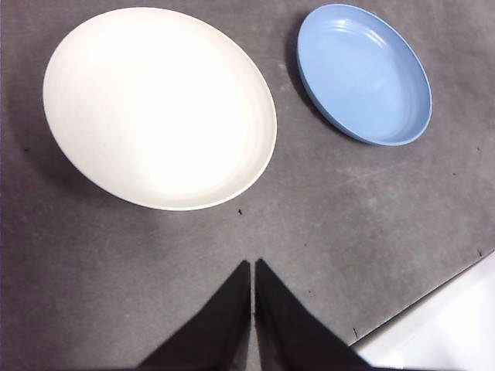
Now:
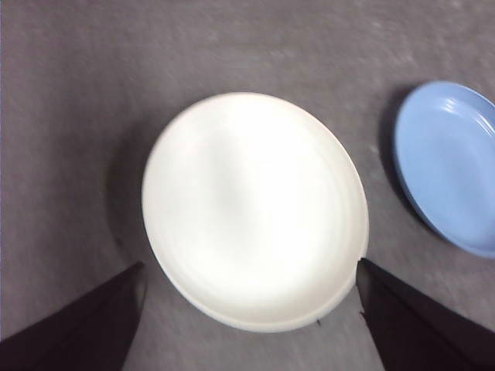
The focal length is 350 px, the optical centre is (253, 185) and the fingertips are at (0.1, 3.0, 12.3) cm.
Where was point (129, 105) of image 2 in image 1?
[26, 26]
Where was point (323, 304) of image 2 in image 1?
[241, 189]
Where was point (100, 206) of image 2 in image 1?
[3, 119]
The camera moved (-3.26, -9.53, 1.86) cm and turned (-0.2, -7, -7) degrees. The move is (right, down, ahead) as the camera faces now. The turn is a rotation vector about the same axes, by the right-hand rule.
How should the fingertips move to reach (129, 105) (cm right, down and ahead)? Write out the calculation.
In image 1: (26, 26)
Lens distortion: small
With the camera's turn undone = (26, 26) rotated by (0.2, 7, 7) degrees = (101, 12)
Disparity in y = 12 - 105 = -93 px
Pixels from centre = 12 - 185 = -173 px
Depth = (focal length * move down - pixels from centre * move ahead) / disparity = (350 * (-9.53) - (-173) * 1.86) / (-93) = (-3335.5 - (-321.78)) / (-93) = -3013.72 / (-93) = 32.4 cm
Right of the camera = (x - centre x) * depth / focal length = (129 - 253) * 32.4 / 350 = -11.5 cm
Down from the camera = (y - centre y) * depth / focal length = (105 - 185) * 32.4 / 350 = -7.4 cm
From the fingertips = (right, down, depth) - fingertips = (-11.5, -7.4, 32.4) - (0.1, 3.0, 12.3) = (-11.6, -10.4, 20.1) cm
Is that point where the fingertips would close? no
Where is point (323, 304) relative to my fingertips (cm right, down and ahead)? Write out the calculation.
In image 1: (241, 189)
Lens distortion: small
With the camera's turn undone = (241, 189) rotated by (0.2, 7, 7) degrees = (283, 189)
Disparity in y = 189 - 304 = -115 px
Pixels from centre = 189 - 185 = 4 px
Depth = (focal length * move down - pixels from centre * move ahead) / disparity = (350 * (-9.53) - 4 * 1.86) / (-115) = (-3335.5 - 7.44) / (-115) = -3342.94 / (-115) = 29.1 cm
Right of the camera = (x - centre x) * depth / focal length = (323 - 253) * 29.1 / 350 = 5.8 cm
Down from the camera = (y - centre y) * depth / focal length = (304 - 185) * 29.1 / 350 = 9.9 cm
From the fingertips = (right, down, depth) - fingertips = (5.8, 9.9, 29.1) - (0.1, 3.0, 12.3) = (5.7, 6.9, 16.8) cm
Is that point where the fingertips would close? no
